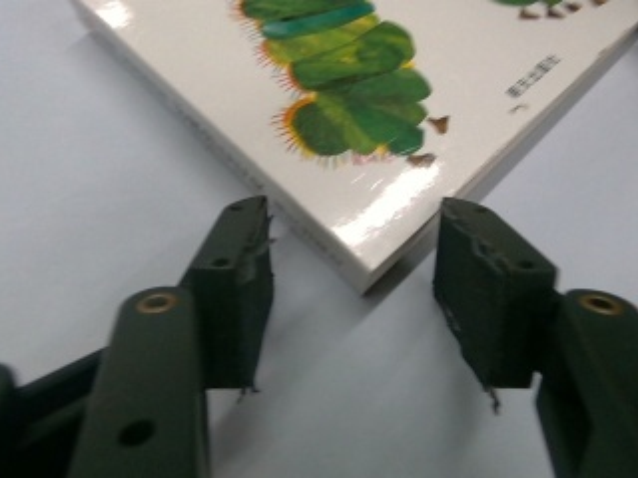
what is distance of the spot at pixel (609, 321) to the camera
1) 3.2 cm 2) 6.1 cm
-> 2
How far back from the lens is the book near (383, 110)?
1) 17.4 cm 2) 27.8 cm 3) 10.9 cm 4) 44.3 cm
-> 3
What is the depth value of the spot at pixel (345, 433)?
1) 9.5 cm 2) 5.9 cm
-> 1
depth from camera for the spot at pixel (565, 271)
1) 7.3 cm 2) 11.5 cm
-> 2
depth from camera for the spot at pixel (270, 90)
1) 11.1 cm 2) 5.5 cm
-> 1
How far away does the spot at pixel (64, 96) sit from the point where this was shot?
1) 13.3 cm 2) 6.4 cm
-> 1
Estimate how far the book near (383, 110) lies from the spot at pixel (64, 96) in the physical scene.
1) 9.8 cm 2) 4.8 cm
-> 1
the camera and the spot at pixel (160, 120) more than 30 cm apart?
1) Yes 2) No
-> 2
